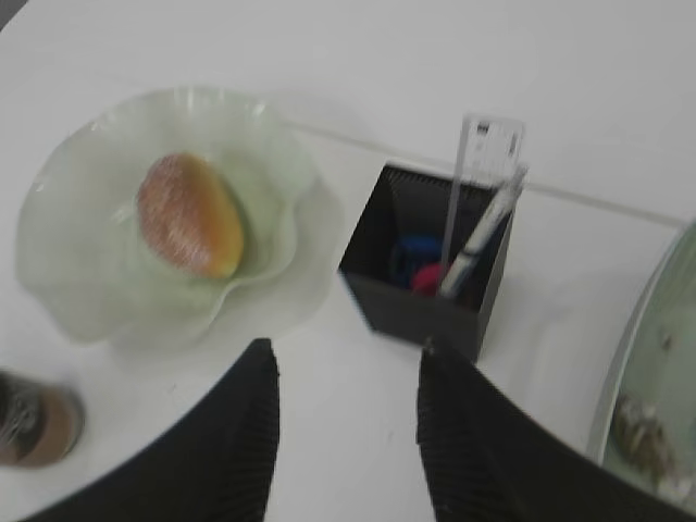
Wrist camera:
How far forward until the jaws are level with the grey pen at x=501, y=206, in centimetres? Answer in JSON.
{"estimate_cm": 13.8}

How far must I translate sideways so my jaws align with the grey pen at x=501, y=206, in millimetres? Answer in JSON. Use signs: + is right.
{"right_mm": 78}

